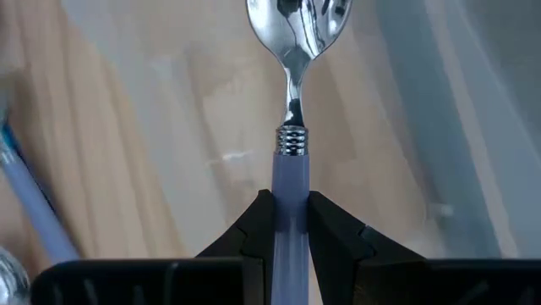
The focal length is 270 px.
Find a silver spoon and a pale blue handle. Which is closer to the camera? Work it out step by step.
Silver spoon: pixel (297, 25), depth ~ 9.6 cm
Pale blue handle: pixel (57, 244), depth ~ 17.9 cm
Depths: 9.6 < 17.9
Closer: silver spoon
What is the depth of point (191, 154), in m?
0.182
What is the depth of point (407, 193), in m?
0.167
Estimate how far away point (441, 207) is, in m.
0.163
